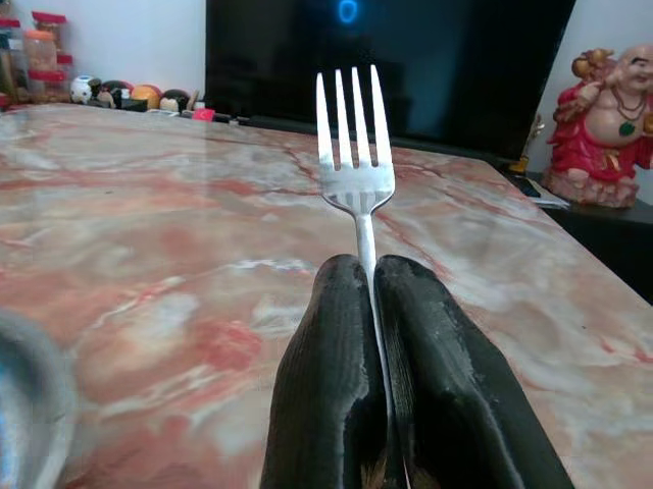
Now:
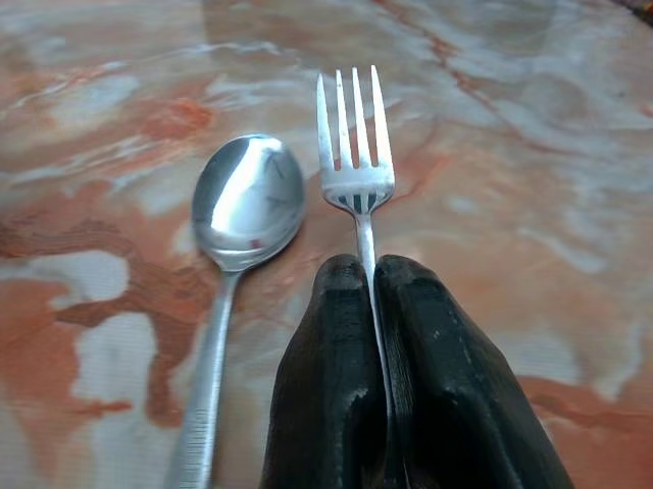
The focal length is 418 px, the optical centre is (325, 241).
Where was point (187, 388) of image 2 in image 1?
out of view
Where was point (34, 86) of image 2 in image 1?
[108, 302]
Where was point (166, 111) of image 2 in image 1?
[225, 336]
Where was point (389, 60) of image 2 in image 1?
hidden
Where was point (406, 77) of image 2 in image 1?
hidden
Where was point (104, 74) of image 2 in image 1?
[167, 291]
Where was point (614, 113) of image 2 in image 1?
[586, 349]
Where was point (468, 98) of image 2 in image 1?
hidden
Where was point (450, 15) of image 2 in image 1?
[441, 235]
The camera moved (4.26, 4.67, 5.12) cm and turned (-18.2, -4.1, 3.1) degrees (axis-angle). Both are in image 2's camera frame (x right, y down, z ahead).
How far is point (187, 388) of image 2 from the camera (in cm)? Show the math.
Match in image 1: out of view, so can't triangulate
Depth by eye ≈ 11.2 cm
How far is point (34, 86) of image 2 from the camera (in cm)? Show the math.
Match in image 1: (108, 302)
Lens distortion: small
Corrected for the turn = (108, 302) rotated by (18.2, 4.1, -3.1) degrees = (145, 179)
Parallax in x = 145 - 34 = 111 px
Pixels from centre = 145 - 325 = -180 px
Depth = (focal length · move right - pixels from centre · move ahead) / parallax = (418 · 4.26 - (-180) · 5.12) / 111 = (1780.68 - (-921.6)) / 111 = 2702.28 / 111 = 24.3 cm
